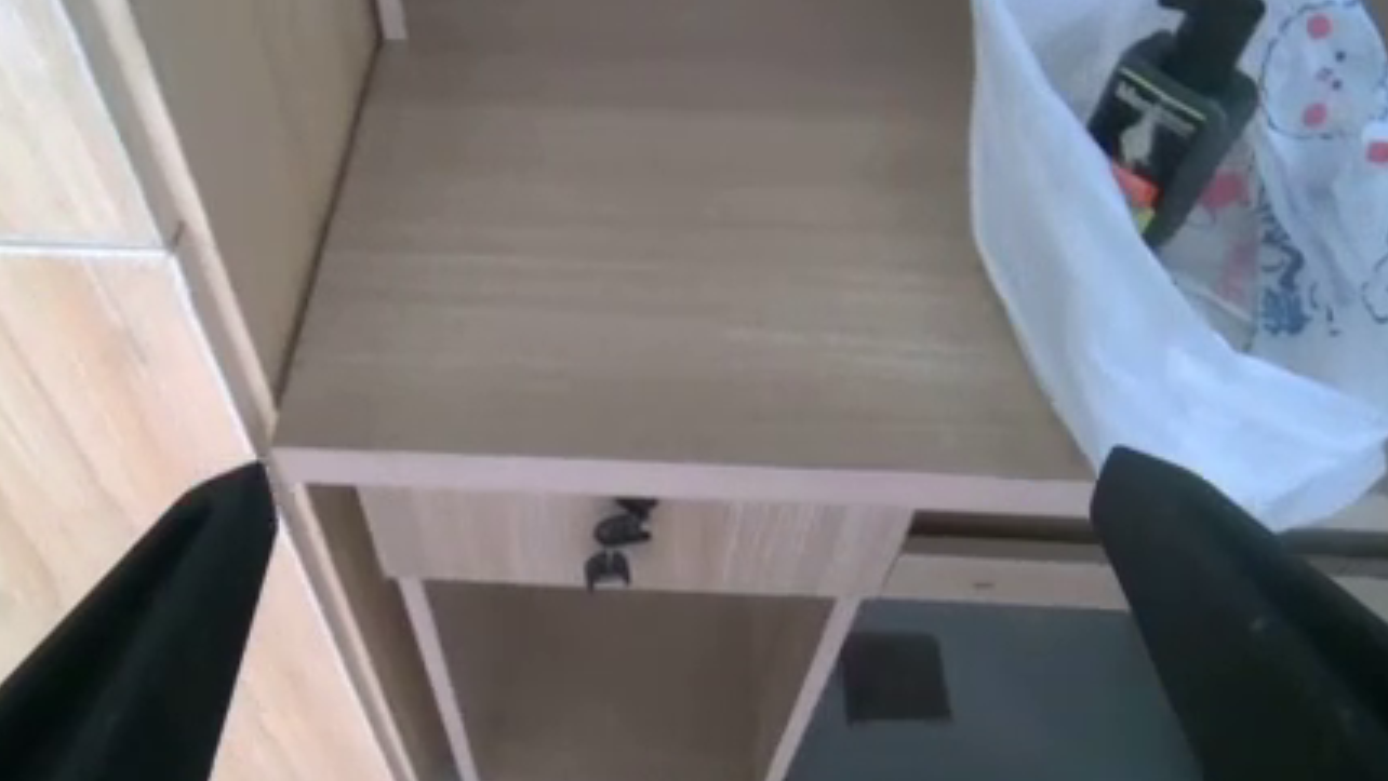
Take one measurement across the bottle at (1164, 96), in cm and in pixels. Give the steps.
Actual size ≈ 6.3 cm
Edges: (1118, 69), (1235, 139)
Size in pixels = √((1235 − 1118)² + (139 − 69)²) = 136 px
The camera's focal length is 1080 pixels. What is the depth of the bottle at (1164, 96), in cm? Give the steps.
Depth = focal length × actual size / size in pixels = 1080 × 6.3 / 136 = 50.0 cm
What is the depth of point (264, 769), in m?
0.91
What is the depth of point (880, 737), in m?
1.18
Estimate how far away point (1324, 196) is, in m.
0.52
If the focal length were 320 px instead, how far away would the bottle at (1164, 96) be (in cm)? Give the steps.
Depth = focal length × actual size / size in pixels = 320 × 6.3 / 136 = 14.8 cm
